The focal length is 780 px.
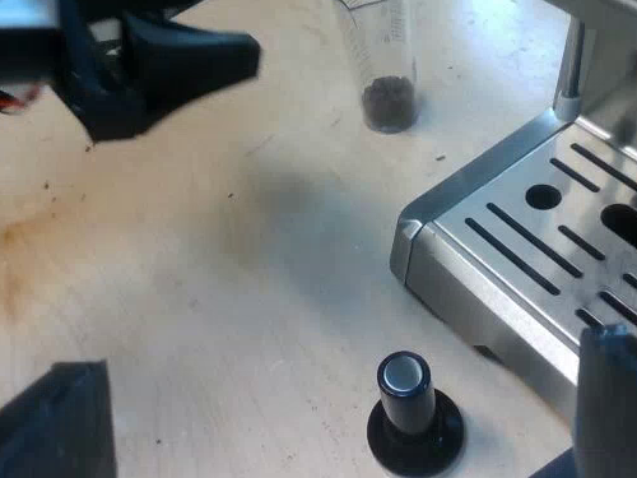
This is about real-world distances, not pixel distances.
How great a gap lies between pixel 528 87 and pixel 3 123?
416 mm

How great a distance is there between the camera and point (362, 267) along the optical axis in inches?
19.01

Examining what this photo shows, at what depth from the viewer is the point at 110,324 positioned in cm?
49.3

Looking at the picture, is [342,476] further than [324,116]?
No

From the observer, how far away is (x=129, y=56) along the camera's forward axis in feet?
1.132

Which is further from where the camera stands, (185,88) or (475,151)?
(475,151)

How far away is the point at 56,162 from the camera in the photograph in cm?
59.9

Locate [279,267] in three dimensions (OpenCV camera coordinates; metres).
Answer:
(-0.025, 0.018, 0.495)

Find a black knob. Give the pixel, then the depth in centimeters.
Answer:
(413, 416), 36.5 centimeters

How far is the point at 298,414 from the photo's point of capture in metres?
0.429

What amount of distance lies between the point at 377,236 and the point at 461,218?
0.086 metres

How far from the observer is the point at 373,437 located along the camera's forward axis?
403mm

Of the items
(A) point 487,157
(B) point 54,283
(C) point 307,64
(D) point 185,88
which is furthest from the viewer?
(C) point 307,64

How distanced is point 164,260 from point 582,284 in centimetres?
26.8

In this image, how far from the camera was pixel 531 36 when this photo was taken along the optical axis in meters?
0.589

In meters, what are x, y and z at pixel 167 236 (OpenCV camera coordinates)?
(-0.102, -0.002, 0.530)

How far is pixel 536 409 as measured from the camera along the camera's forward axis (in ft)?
1.329

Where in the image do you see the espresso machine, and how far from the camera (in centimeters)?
(575,226), 40.4 centimeters

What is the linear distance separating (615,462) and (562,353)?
10.96 inches
